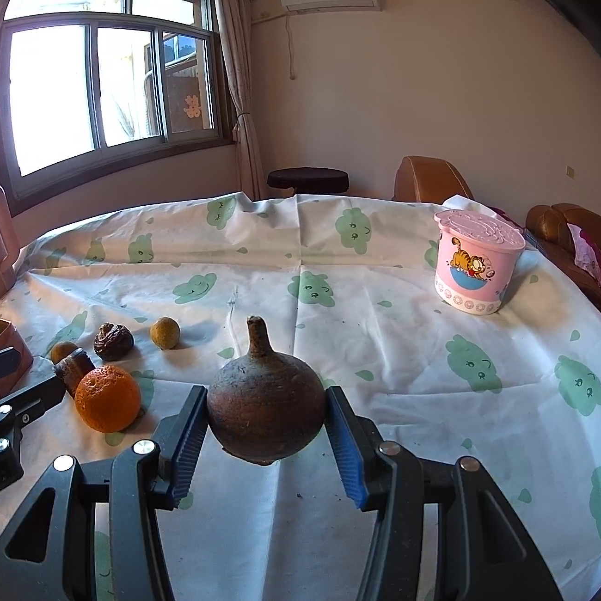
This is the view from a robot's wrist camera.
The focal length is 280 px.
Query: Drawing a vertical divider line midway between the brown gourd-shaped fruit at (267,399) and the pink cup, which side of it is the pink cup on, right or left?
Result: Right.
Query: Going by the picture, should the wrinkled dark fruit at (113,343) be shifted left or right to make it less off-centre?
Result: Right.
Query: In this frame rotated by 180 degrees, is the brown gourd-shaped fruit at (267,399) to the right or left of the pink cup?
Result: Right.
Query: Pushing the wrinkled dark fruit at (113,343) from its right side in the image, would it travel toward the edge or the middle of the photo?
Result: The edge.
